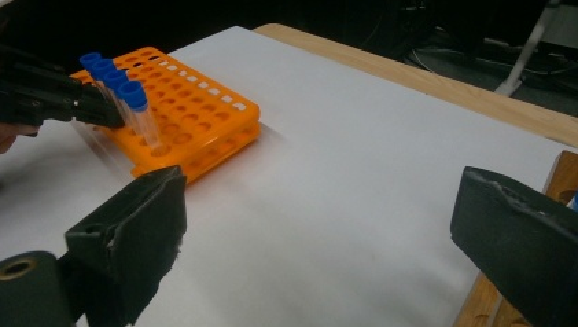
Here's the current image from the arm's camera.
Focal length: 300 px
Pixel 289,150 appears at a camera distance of 329 millimetres.
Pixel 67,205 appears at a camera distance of 288 millimetres.
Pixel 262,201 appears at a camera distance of 281 millimetres.
